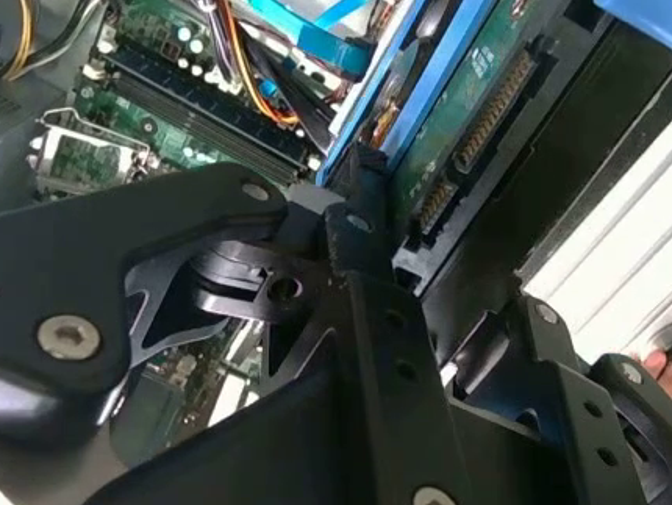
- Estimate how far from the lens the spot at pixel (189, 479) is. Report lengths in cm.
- 6.3 centimeters
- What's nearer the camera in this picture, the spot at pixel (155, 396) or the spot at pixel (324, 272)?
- the spot at pixel (324, 272)
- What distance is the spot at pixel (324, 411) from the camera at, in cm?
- 7.8 centimeters
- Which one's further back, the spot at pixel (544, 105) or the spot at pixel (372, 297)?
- the spot at pixel (544, 105)
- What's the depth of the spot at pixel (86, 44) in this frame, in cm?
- 39.9 centimeters
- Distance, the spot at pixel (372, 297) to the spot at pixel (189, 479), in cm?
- 3.8 centimeters
